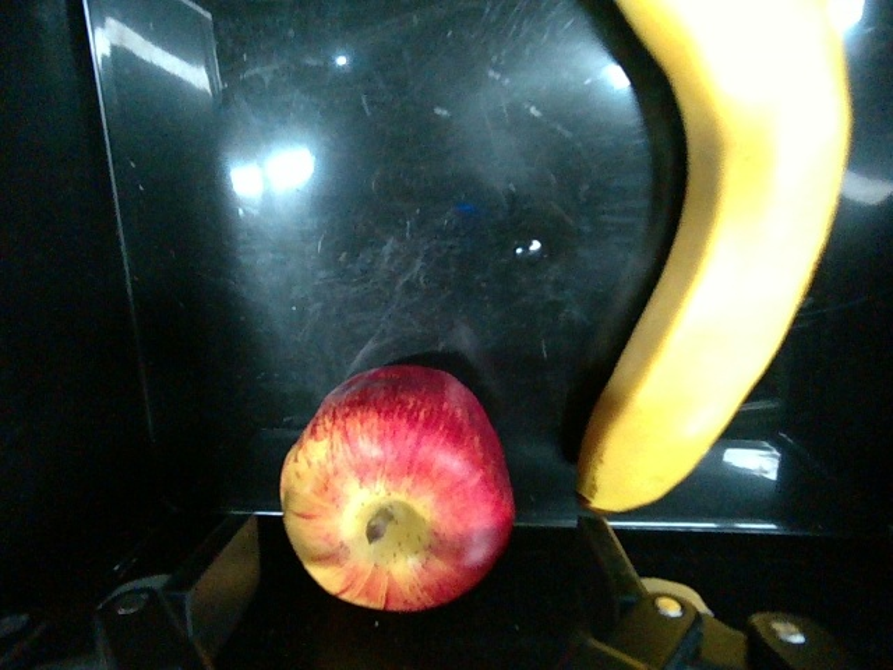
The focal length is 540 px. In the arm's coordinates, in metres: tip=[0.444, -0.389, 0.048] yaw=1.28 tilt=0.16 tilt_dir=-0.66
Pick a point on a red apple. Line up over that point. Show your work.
Red apple: at (396, 490)
Spot straight below the gripper: (416, 545)
Error right in the image ≈ -0.003 m
Error up in the image ≈ 0.027 m
Image right, in the arm's axes = (cos(yaw), sin(yaw)) = (cos(1.28), sin(1.28)) = (0.287, 0.958)
Image up, in the arm's axes = (-sin(yaw), cos(yaw)) = (-0.958, 0.287)
Move = error right × image right + error up × image up = -0.003 × (0.287, 0.958) + 0.027 × (-0.958, 0.287) = (-0.027, 0.005) m
Target = tip + move = (0.444, -0.389) + (-0.027, 0.005) = (0.417, -0.384) m
Length of the move = √((-0.027)² + 0.005²) = 0.027 m
Lined up before the move (within 0.02 m)? 0.027 ≥ 0.02, so no
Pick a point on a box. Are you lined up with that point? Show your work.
Box: at (419, 210)
Spot straight below the gripper: (416, 545)
Error right in the image ≈ -0.003 m
Error up in the image ≈ 0.099 m
Image right, in the arm's axes = (cos(yaw), sin(yaw)) = (cos(1.28), sin(1.28)) = (0.287, 0.958)
Image up, in the arm's axes = (-sin(yaw), cos(yaw)) = (-0.958, 0.287)
Move = error right × image right + error up × image up = -0.003 × (0.287, 0.958) + 0.099 × (-0.958, 0.287) = (-0.096, 0.026) m
Target = tip + move = (0.444, -0.389) + (-0.096, 0.026) = (0.348, -0.363) m
Length of the move = √((-0.096)² + 0.026²) = 0.099 m
Lined up (within 0.02 m)? 0.099 ≥ 0.02, so no
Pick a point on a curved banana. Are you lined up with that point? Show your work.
Curved banana: at (724, 267)
Spot straight below the gripper: (416, 545)
Error right in the image ≈ 0.087 m
Error up in the image ≈ 0.082 m
Image right, in the arm's axes = (cos(yaw), sin(yaw)) = (cos(1.28), sin(1.28)) = (0.287, 0.958)
Image up, in the arm's axes = (-sin(yaw), cos(yaw)) = (-0.958, 0.287)
Move = error right × image right + error up × image up = 0.087 × (0.287, 0.958) + 0.082 × (-0.958, 0.287) = (-0.054, 0.107) m
Target = tip + move = (0.444, -0.389) + (-0.054, 0.107) = (0.390, -0.282) m
Length of the move = √((-0.054)² + 0.107²) = 0.120 m
Lined up (within 0.02 m)? 0.120 ≥ 0.02, so no
